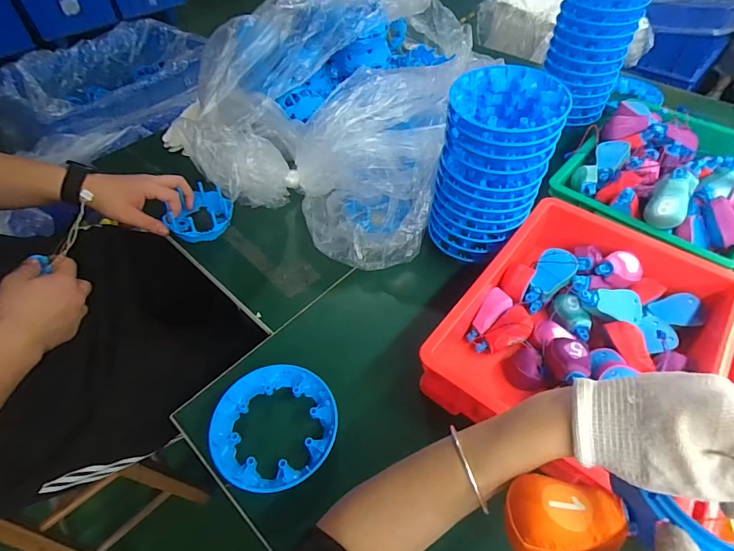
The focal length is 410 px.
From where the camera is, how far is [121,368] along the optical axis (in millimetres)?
587

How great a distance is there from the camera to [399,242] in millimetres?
586

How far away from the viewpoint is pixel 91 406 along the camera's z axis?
21.64 inches

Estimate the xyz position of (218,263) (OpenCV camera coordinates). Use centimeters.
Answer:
(-22.8, -1.9, 62.6)

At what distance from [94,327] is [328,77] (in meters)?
0.665

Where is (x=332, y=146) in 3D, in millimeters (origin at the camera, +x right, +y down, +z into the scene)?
(-53, -195, 617)

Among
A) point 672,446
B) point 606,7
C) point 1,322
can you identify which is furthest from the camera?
point 606,7

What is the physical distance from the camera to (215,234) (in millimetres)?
642

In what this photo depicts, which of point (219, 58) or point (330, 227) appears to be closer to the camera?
point (330, 227)

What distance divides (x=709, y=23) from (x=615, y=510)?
2094mm

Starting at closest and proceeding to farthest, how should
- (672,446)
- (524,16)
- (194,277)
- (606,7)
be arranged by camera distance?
(672,446) → (194,277) → (606,7) → (524,16)

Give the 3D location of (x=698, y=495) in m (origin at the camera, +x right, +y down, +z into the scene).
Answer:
(0.160, 0.106, 0.196)

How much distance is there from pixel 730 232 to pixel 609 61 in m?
0.388

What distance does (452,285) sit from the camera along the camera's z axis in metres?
0.591

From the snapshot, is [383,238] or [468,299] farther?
[383,238]

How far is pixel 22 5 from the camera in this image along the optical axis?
2036mm

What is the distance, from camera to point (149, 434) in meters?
0.551

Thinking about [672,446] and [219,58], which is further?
[219,58]

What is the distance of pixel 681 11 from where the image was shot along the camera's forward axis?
1581 millimetres

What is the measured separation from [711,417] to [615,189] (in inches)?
18.38

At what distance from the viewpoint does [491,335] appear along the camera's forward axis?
0.500 metres

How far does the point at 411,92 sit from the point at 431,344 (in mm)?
412

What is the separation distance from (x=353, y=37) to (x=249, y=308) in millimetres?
546
